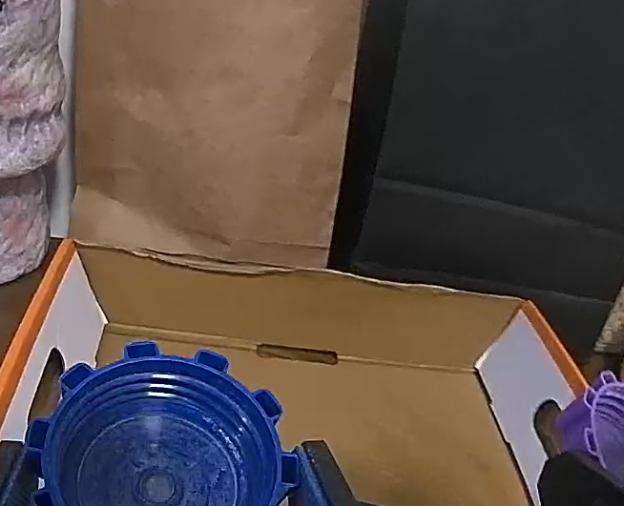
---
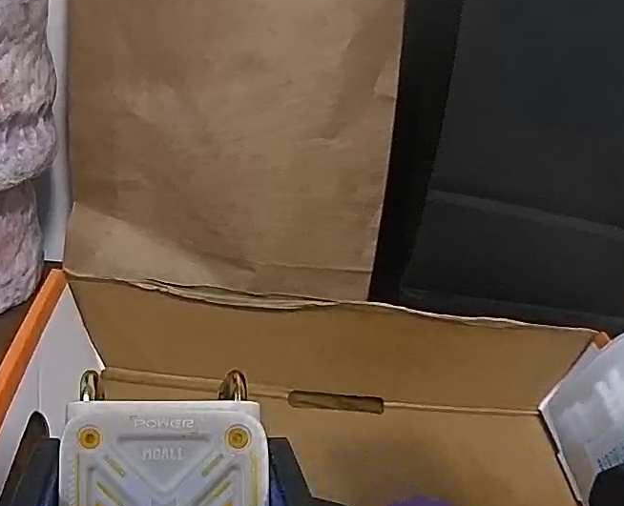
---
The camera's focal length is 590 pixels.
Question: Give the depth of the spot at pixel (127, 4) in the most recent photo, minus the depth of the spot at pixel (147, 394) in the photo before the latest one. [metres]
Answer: 0.199 metres

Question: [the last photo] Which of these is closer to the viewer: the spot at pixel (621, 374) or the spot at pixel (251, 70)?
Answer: The spot at pixel (621, 374)

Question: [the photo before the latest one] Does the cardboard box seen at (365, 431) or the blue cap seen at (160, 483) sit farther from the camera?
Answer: The cardboard box

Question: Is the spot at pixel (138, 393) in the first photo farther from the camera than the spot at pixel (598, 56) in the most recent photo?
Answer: Nope

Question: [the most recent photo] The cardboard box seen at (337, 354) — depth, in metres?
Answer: 0.324 metres

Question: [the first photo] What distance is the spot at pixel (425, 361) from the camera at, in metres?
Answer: 0.430 metres

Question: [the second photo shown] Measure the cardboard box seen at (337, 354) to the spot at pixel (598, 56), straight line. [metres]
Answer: 0.232 metres

